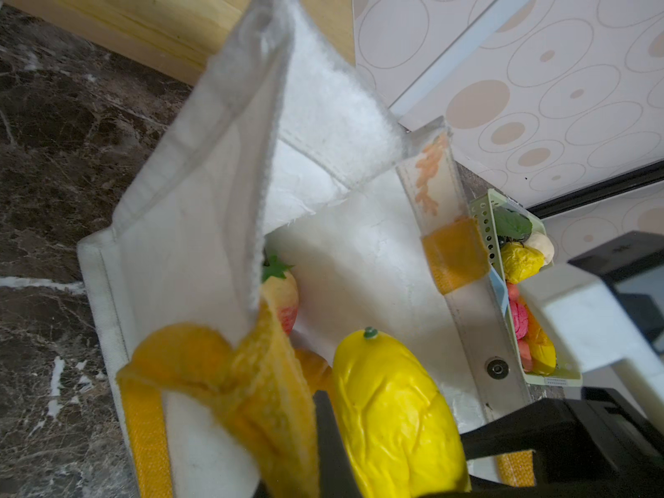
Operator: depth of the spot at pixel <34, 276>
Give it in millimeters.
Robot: 196 mm
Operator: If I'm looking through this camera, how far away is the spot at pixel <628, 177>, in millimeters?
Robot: 726 mm
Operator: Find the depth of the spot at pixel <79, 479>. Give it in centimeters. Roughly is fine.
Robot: 18 cm
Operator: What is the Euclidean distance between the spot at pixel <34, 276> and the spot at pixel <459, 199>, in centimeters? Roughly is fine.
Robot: 31 cm
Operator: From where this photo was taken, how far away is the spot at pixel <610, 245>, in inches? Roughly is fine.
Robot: 5 in
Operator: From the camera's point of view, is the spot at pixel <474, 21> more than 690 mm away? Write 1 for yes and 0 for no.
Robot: 0
